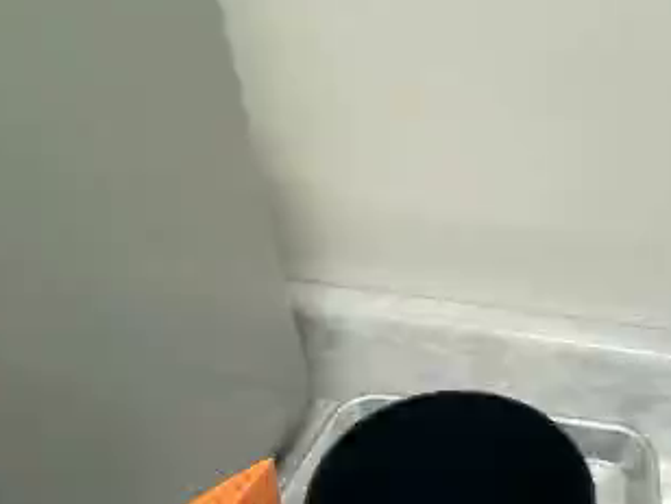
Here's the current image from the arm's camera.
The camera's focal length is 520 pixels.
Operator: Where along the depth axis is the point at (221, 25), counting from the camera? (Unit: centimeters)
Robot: ~29.2 centimeters
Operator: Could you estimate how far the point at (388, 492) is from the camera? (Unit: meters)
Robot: ~0.183 meters
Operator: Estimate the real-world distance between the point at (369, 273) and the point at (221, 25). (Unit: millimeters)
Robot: ~180 millimeters
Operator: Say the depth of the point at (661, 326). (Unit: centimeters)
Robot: ~31.0 centimeters
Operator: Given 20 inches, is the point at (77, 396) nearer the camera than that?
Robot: yes
